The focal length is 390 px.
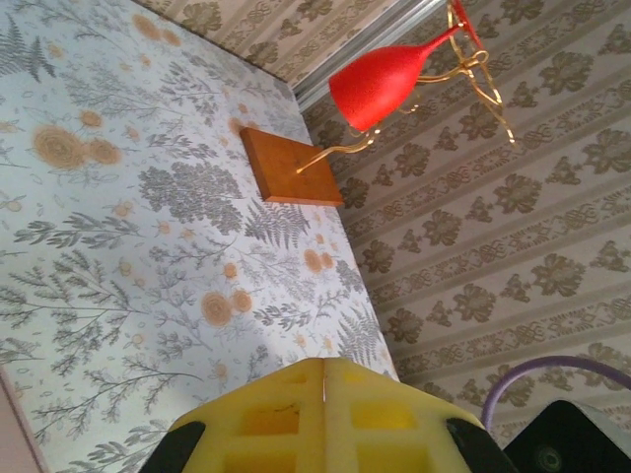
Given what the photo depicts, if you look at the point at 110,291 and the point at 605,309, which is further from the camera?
the point at 605,309

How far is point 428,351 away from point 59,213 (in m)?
0.602

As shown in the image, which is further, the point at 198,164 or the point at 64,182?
the point at 198,164

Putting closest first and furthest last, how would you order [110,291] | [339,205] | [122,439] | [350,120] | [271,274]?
[122,439] → [110,291] → [350,120] → [271,274] → [339,205]

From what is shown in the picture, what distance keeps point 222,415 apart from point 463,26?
1.587ft

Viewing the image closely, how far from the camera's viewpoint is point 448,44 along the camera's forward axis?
0.690 meters

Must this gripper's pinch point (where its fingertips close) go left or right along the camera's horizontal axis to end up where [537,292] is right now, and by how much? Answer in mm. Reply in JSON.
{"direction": "right", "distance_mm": 343}

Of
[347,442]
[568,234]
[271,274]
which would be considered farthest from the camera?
[568,234]

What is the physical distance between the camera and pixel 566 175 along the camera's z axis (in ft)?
1.913

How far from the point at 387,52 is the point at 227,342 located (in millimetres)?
382

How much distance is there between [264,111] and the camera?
0.689 meters

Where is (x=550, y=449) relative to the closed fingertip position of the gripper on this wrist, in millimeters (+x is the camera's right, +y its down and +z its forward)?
(82, 43, 43)

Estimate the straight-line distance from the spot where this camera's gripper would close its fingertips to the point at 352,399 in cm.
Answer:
2.3

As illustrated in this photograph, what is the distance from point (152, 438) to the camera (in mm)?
319

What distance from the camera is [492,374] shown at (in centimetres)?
63.0

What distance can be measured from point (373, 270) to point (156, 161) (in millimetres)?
460

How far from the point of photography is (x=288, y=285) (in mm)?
541

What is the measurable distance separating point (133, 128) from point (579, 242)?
24.94 inches

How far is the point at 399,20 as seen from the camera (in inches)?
28.15

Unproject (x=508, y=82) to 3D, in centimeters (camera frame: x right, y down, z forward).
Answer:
(31.4, -25.7, 63.1)

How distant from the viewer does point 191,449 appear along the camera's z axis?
5.7 centimetres

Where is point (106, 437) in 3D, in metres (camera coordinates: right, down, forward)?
(-0.164, 0.155, 0.294)

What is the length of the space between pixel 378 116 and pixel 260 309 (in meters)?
0.284

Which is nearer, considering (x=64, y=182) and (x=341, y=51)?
(x=64, y=182)

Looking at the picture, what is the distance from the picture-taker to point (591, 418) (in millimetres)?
133

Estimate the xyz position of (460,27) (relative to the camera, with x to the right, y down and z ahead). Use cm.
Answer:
(15.8, -23.4, 42.4)

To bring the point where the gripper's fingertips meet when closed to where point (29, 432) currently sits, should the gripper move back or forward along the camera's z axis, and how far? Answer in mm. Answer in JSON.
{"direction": "forward", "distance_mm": 101}
